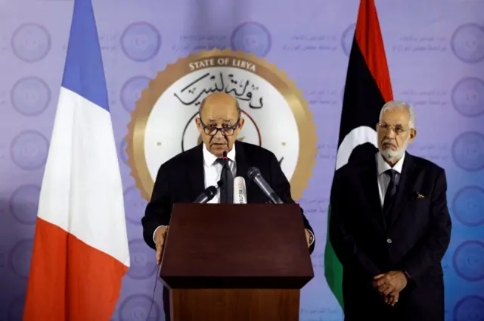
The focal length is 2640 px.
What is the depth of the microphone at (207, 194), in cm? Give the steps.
Edge pixels: (198, 203), (216, 185)
True size parallel to the image plane ≈ 9.5 cm
Size in pixels = √((216 - 198)² + (203 - 185)²) = 25 px
Depth = focal length × true size / size in pixels = 2640 × 9.5 / 25 = 1003.2 cm
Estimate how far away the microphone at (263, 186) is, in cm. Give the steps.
Edge pixels: (249, 168), (282, 203)
True size parallel to the image plane ≈ 18.1 cm
Size in pixels = √((282 - 249)² + (203 - 168)²) = 48 px
Depth = focal length × true size / size in pixels = 2640 × 18.1 / 48 = 995.5 cm
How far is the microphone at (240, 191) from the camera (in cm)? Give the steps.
Edge pixels: (240, 176), (240, 203)
True size parallel to the image plane ≈ 10.3 cm
Size in pixels = 203 - 176 = 27 px
Depth = focal length × true size / size in pixels = 2640 × 10.3 / 27 = 1007.1 cm
